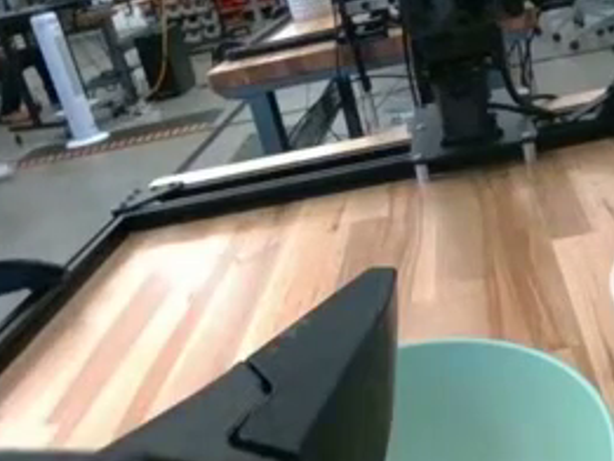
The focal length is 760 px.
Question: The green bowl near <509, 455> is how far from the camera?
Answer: Maybe 29.6 centimetres.

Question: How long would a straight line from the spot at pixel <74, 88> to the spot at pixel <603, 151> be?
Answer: Just about 479.6 centimetres.

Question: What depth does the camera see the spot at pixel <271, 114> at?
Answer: I'd estimate 182.0 centimetres.

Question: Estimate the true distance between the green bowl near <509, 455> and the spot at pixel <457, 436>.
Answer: Somewhere around 2.2 centimetres.

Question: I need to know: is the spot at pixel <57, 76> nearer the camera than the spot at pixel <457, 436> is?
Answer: No

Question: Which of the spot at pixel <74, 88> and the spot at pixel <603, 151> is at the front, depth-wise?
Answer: The spot at pixel <603, 151> sits closer.

